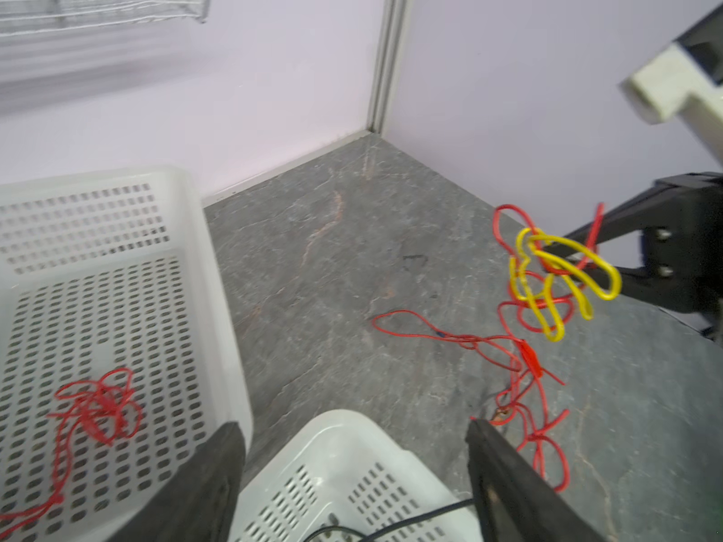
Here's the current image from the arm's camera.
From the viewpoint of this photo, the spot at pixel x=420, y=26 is 58.9 centimeters away.
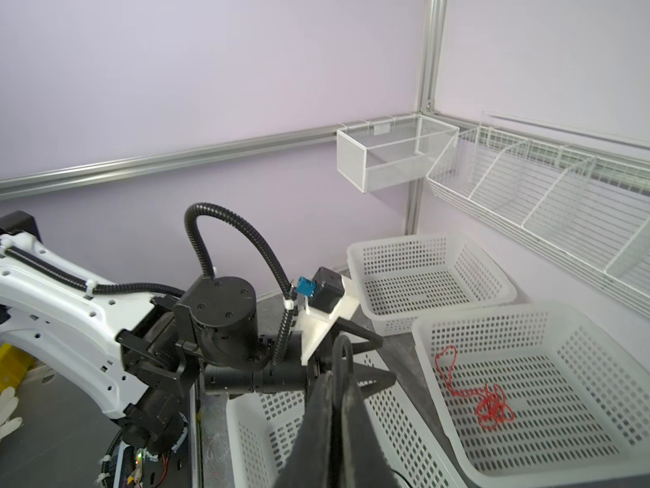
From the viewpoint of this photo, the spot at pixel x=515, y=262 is 64.7 centimeters away.
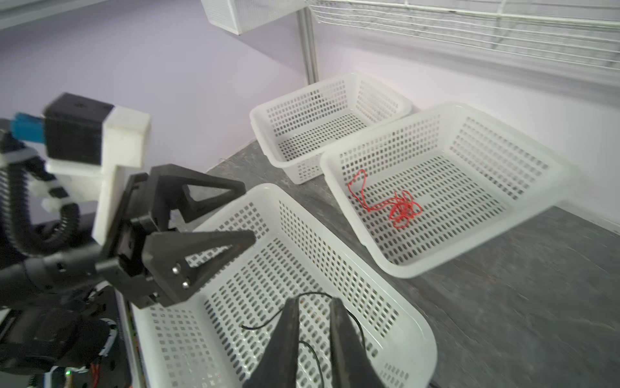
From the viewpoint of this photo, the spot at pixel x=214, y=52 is 56.4 centimeters away.
